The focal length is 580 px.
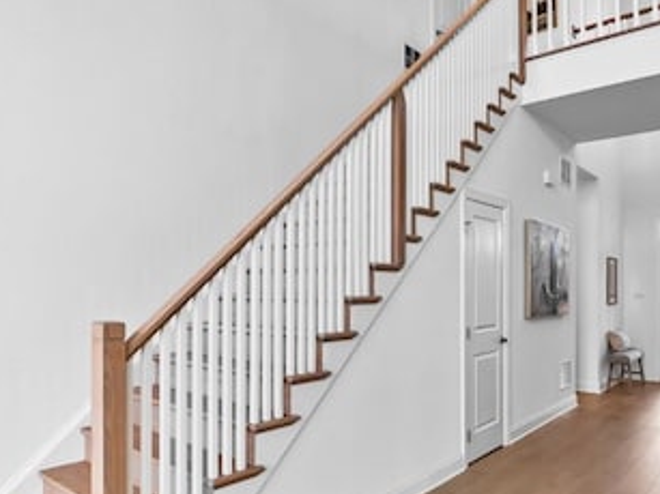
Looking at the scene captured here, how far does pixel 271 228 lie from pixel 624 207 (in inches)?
299

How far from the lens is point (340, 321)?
309 centimetres

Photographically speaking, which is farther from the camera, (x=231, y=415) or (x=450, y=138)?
(x=450, y=138)

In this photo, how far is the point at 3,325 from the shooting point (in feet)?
8.62

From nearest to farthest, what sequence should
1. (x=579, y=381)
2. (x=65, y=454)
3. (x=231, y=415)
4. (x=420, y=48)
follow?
(x=231, y=415) → (x=65, y=454) → (x=420, y=48) → (x=579, y=381)

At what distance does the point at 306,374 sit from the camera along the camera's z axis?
2767 mm

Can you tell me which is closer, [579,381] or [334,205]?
[334,205]

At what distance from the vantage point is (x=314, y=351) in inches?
113

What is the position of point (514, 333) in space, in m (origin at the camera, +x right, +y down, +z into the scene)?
(1.52, 0.76, 5.14)

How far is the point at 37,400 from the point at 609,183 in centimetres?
762

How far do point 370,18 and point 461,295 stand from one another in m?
2.78

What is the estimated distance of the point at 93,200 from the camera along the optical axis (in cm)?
303

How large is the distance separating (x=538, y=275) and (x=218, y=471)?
404 centimetres

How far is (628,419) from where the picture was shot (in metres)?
6.02

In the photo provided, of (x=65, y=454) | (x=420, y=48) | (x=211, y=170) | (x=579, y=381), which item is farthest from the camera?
(x=579, y=381)

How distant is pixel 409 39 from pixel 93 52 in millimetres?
3780

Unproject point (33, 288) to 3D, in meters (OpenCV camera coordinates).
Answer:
(-1.52, 0.21, 2.75)

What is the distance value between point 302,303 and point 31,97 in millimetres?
1731

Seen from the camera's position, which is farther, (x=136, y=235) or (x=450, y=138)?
(x=450, y=138)

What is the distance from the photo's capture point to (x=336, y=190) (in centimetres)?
305

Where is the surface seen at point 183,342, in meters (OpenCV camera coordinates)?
(-0.56, 0.36, 2.10)

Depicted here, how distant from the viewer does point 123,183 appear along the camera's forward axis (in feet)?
10.5

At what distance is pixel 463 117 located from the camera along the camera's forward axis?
14.9 feet
